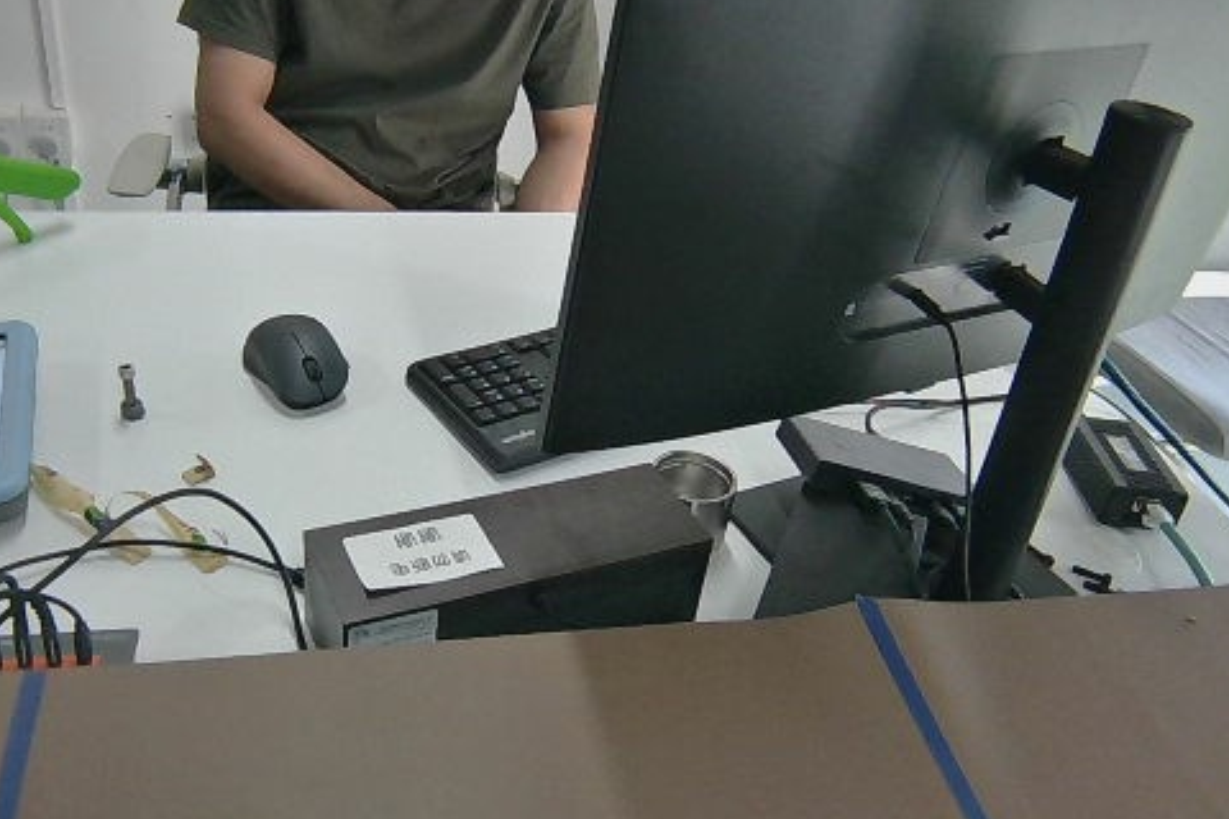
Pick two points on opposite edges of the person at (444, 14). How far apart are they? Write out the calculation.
Real size: about 51.2 cm
Edge pixels: (180, 14), (595, 14)
Size in pixels = 595 - 180 = 415 px
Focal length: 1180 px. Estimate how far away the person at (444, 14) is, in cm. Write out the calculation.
Distance = focal length * real size / size in pixels = 1180 * 51.2 / 415 = 145.6 cm
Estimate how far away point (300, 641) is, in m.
0.69
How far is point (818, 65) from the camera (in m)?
0.54
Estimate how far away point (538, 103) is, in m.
1.54
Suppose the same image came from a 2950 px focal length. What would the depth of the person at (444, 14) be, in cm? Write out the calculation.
Distance = focal length * real size / size in pixels = 2950 * 51.2 / 415 = 364.0 cm
